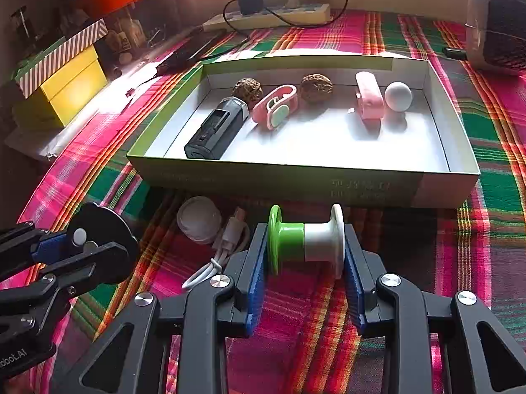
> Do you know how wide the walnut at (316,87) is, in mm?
~30 mm
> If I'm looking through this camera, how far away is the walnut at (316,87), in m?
~0.220 m
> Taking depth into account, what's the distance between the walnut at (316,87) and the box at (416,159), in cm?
~10.6 cm
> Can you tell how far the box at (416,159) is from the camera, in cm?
~17.8 cm
